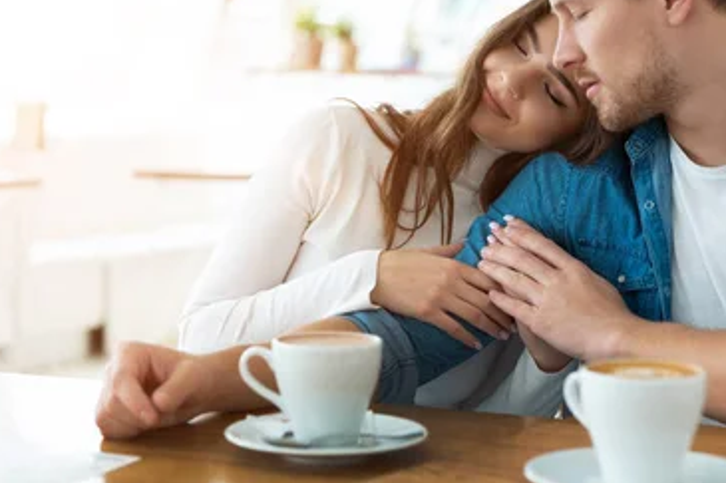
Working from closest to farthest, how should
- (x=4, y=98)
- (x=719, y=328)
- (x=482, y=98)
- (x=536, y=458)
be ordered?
(x=536, y=458) < (x=719, y=328) < (x=482, y=98) < (x=4, y=98)

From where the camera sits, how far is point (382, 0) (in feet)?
34.1

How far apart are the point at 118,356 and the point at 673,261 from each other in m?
0.71

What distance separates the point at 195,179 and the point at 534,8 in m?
5.02

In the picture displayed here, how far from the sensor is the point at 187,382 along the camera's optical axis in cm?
144

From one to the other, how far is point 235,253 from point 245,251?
0.01 metres

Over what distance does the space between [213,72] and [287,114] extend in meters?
0.75

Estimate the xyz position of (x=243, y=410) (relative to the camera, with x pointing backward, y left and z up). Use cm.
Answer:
(-151, 12, -17)

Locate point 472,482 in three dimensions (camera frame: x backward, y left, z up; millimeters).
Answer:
(-1206, -86, -190)

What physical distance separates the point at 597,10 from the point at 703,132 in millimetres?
200

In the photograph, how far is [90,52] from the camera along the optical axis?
7660 millimetres

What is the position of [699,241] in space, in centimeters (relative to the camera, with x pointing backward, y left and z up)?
(-182, -40, 0)

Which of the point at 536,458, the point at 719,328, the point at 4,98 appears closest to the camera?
the point at 536,458

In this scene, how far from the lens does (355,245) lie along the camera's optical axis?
6.95ft

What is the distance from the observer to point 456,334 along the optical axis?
1.74 metres

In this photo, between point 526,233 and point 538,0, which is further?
point 538,0

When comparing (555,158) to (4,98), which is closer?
(555,158)

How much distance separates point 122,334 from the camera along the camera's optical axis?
706 cm

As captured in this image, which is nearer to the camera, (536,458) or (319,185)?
(536,458)

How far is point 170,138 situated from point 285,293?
5.86 metres

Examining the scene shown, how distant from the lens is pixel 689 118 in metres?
1.83

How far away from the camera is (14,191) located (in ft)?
18.9

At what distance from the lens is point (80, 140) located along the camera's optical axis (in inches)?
281
